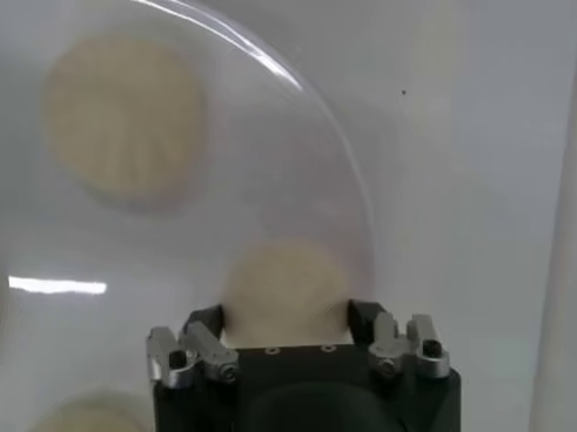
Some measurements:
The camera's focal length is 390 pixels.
The point at (295, 67) sits 253 millimeters from the camera.
Looking through the camera, the point at (512, 164) is about 311 millimeters away.
Between the point at (92, 325) and the point at (504, 90), the distance is 337 millimeters.
The point at (504, 90) is farther from the camera than the point at (86, 357) by 96 millimeters.
